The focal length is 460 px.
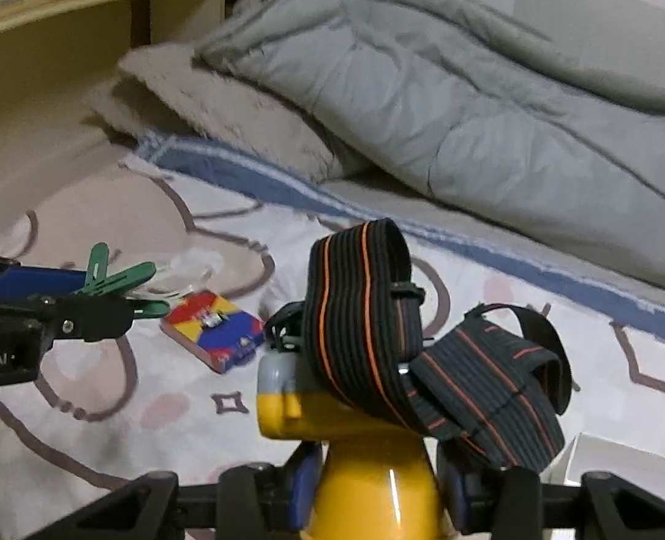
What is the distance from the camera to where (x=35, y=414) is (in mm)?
310

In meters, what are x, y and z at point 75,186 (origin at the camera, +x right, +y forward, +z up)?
(-0.358, 0.555, 0.126)

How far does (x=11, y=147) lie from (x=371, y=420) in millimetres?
964

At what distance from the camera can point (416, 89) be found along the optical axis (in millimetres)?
630

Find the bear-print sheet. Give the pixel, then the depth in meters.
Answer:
(66,460), 0.282 meters

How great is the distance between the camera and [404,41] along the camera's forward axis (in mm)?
695

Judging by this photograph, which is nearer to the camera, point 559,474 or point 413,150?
point 559,474

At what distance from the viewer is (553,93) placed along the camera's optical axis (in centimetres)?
65.4

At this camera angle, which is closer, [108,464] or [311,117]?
[108,464]

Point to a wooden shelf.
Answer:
(36, 25)

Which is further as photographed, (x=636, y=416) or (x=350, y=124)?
(x=350, y=124)

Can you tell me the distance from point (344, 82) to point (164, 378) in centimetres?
46.0

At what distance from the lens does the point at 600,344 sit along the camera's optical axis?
0.38 meters

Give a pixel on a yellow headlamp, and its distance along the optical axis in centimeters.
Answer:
[373, 496], 10.1 centimeters

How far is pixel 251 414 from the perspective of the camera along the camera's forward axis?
0.34 m

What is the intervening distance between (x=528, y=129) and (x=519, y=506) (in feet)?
2.12

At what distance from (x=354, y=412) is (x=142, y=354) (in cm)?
32.8

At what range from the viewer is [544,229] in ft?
1.85

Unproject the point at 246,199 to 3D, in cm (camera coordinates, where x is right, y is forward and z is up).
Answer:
(-11.1, 57.7, 9.2)

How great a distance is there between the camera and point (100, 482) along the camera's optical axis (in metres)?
0.27
